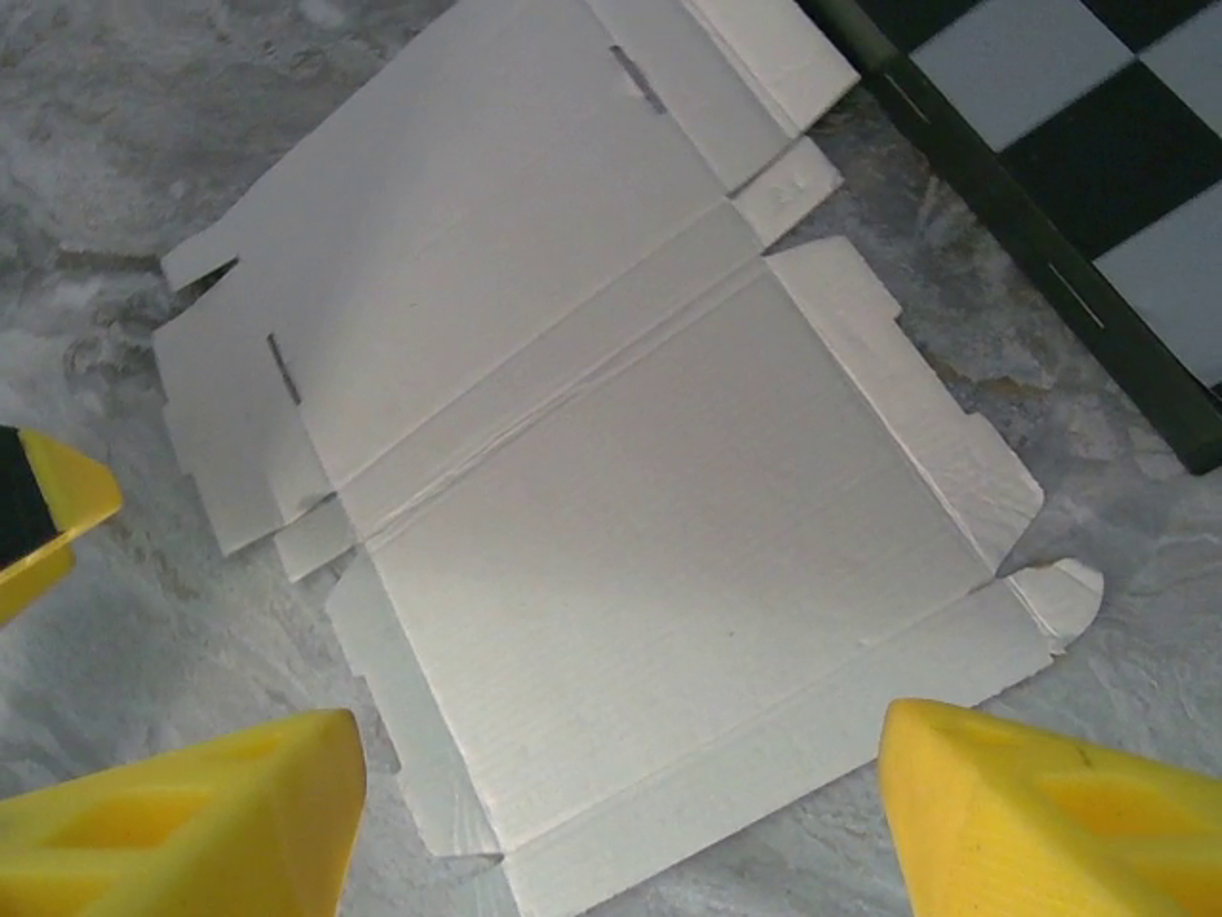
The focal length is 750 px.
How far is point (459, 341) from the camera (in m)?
0.301
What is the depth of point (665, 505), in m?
0.261
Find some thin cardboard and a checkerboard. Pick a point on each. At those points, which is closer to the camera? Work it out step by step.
Thin cardboard: pixel (646, 625), depth ≈ 25.7 cm
Checkerboard: pixel (1093, 96), depth ≈ 19.4 cm
Depths: 19.4 < 25.7
Closer: checkerboard
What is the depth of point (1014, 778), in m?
0.070
